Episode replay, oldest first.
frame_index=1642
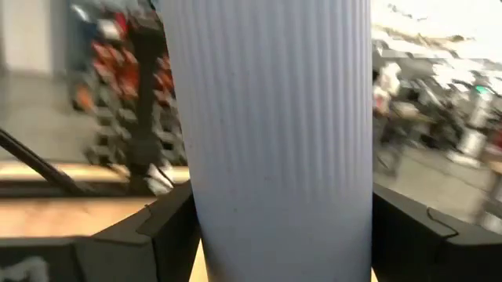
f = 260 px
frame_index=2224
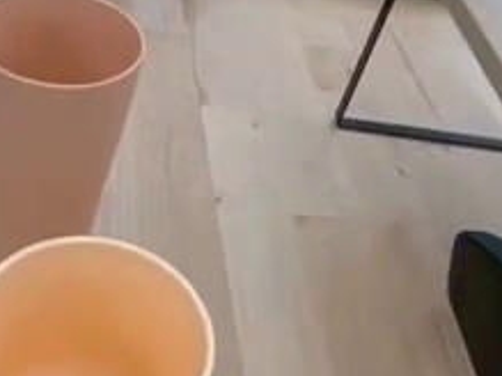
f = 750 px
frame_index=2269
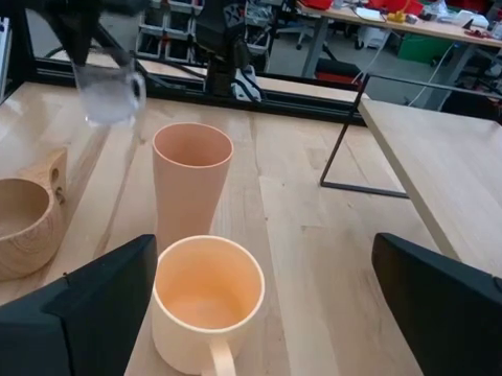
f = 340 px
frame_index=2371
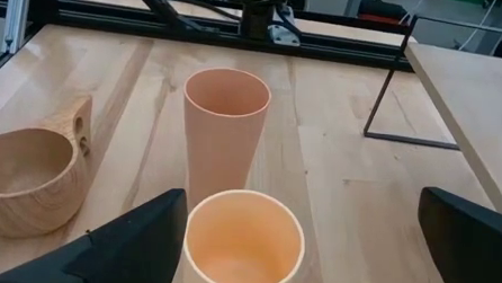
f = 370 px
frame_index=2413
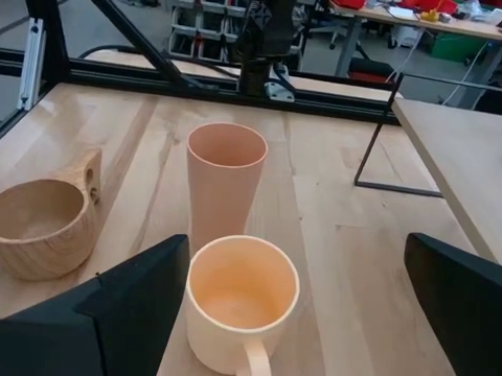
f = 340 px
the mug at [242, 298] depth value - 0.3 m
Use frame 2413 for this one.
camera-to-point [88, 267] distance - 0.3 m
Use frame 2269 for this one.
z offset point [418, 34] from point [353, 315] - 1.9 m
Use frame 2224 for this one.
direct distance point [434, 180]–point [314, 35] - 0.2 m
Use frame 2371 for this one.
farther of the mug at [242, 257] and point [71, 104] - point [71, 104]
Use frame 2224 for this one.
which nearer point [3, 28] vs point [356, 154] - point [3, 28]
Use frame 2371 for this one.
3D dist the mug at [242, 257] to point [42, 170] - 0.2 m
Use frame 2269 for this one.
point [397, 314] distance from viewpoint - 0.1 m
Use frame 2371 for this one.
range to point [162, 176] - 0.4 m
